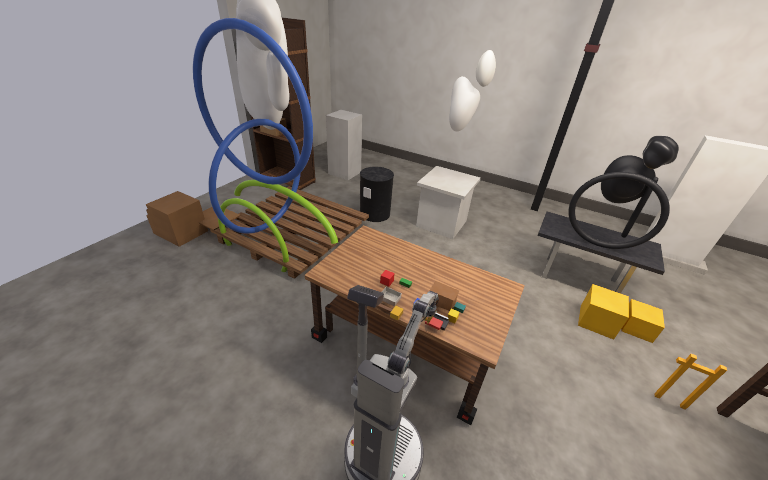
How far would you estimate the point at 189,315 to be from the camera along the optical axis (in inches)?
145.67

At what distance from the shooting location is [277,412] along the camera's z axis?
2.92 meters

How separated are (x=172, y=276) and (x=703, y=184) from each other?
6.57 m

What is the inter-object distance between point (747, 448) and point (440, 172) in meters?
4.18

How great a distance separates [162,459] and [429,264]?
2.59 m

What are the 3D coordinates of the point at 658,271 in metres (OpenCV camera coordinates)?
(2.936, 0.337, 3.737)

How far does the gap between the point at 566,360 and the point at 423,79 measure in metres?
5.22

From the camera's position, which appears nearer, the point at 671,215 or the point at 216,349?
the point at 216,349

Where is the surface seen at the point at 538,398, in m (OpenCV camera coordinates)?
(1.394, 1.430, 3.152)

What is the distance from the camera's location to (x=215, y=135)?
13.531 feet

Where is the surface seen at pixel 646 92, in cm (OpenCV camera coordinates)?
(372.6, -209.3, 496.0)

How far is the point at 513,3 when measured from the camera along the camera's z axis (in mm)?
5224

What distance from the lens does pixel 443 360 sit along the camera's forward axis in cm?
297.7

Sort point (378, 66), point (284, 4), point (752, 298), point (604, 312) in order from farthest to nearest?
point (378, 66)
point (284, 4)
point (752, 298)
point (604, 312)

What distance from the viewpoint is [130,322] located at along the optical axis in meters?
3.58

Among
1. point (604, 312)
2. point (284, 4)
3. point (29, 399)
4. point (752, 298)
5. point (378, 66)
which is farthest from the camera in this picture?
point (378, 66)

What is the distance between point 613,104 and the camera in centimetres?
521.5

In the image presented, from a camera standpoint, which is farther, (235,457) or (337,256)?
(337,256)

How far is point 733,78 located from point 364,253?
526.5 cm

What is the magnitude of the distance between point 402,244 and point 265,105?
2041 millimetres

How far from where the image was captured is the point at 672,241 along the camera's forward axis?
479.2 cm

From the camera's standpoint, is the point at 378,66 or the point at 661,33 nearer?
the point at 661,33

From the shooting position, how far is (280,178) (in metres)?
3.91
